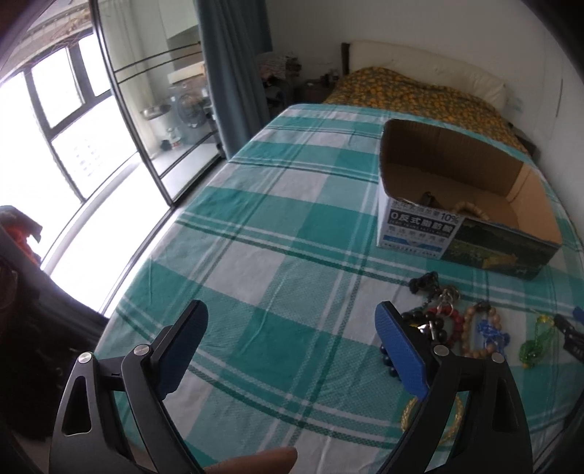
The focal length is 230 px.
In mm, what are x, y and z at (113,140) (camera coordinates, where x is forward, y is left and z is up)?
(1567, 1772, 1017)

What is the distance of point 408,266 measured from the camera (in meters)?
0.243

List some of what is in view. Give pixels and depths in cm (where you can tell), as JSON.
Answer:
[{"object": "open cardboard box", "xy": [409, 233], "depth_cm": 22.9}, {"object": "glass sliding door", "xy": [146, 109]}, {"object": "wooden bead bracelet", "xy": [475, 328]}, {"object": "pale bead bracelet", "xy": [471, 210]}, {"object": "yellow bangle", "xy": [409, 412]}]

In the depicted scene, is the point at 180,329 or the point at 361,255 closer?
the point at 180,329

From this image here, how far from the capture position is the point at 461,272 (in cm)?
22.3

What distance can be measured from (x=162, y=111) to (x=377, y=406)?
302.0 cm

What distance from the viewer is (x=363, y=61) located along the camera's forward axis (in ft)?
5.137

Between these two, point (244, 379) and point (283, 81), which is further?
point (283, 81)

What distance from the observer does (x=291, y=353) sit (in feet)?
0.656

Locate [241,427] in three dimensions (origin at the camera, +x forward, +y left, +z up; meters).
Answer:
(0.153, 0.046, -0.174)

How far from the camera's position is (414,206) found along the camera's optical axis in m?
0.198

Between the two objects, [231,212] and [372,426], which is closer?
[372,426]

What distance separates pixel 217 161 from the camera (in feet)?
6.374

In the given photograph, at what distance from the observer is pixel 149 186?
5.411ft

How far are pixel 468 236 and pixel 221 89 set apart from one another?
178.3 centimetres

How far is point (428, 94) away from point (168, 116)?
9.130ft

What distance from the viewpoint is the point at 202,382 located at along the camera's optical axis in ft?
0.605

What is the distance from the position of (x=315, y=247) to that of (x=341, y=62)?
244.7cm
